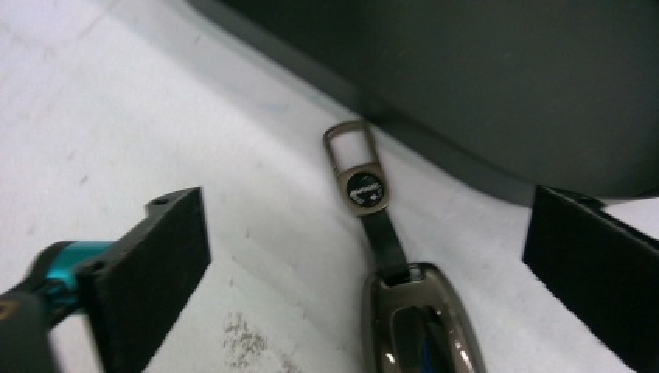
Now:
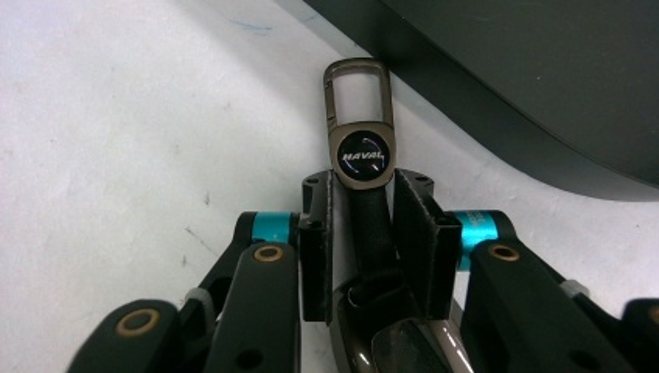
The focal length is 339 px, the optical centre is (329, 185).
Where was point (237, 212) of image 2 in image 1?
[269, 241]
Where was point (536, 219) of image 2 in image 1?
[502, 230]
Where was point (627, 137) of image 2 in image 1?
[563, 161]
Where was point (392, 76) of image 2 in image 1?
[375, 133]
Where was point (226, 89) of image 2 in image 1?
[257, 152]
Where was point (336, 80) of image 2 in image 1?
[333, 139]
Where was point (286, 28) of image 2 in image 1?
[298, 105]
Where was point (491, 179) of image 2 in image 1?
[462, 202]
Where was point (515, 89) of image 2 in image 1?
[471, 133]
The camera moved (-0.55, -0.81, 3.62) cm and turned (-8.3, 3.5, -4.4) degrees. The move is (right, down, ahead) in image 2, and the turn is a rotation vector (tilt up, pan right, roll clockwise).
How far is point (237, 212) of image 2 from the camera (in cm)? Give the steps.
In image 1: (269, 241)
Lens distortion: small
Without the rotation = (269, 241) rotated by (8.3, -3.5, 4.4) degrees = (246, 186)
Parallax in y = 186 - 212 = -26 px
Pixels from centre = 186 - 185 = 1 px
Depth = (focal length × move down - pixels from centre × move ahead) / parallax = (339 × (-0.81) - 1 × 3.62) / (-26) = (-274.59 - 3.62) / (-26) = -278.21 / (-26) = 10.7 cm
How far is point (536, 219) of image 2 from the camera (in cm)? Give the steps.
In image 1: (502, 230)
Lens distortion: small
Without the rotation = (502, 230) rotated by (8.3, -3.5, 4.4) degrees = (473, 192)
Parallax in x = 473 - 536 = -63 px
Pixels from centre = 473 - 329 = 144 px
Depth = (focal length × move right - pixels from centre × move ahead) / parallax = (339 × (-0.55) - 144 × 3.62) / (-63) = (-186.45 - 521.28) / (-63) = -707.73 / (-63) = 11.2 cm
